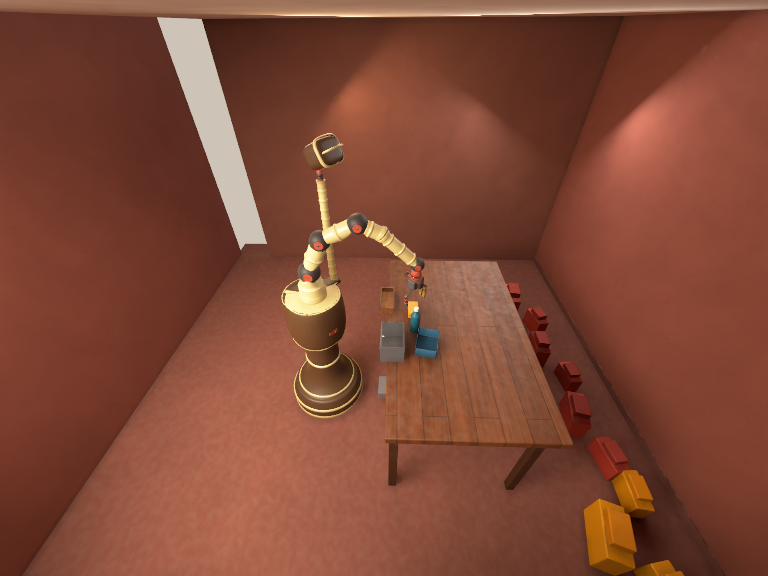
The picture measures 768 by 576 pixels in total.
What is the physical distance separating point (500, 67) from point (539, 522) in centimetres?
342.9

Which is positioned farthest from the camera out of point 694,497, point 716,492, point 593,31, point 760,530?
point 593,31

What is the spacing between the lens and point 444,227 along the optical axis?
370.2cm

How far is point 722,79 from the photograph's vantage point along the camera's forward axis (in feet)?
5.586

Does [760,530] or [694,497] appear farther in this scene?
[694,497]

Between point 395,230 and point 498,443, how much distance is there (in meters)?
2.721

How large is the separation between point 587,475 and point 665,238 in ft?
5.431

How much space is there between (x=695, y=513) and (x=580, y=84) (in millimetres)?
3262

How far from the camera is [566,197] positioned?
3224 millimetres

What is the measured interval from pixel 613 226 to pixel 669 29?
129.7 cm

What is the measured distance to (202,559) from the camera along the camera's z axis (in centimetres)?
174.8

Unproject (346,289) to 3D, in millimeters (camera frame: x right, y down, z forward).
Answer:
(-429, 17, 3538)

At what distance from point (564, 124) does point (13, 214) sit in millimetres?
4079

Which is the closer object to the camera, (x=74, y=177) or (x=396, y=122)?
(x=74, y=177)

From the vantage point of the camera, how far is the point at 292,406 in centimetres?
245.0

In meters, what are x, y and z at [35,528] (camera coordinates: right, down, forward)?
(-1.982, 1.368, 1.760)

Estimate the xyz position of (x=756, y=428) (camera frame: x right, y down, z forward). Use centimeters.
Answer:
(182.5, 68.8, 151.6)

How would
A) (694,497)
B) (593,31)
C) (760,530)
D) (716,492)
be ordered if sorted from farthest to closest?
(593,31), (694,497), (716,492), (760,530)

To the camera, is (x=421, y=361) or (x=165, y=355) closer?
(x=421, y=361)

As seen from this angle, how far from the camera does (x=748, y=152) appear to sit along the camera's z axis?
157.1 cm

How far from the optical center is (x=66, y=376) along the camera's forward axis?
6.278 feet

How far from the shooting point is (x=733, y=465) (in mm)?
1615

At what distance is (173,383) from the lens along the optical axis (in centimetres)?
261.3
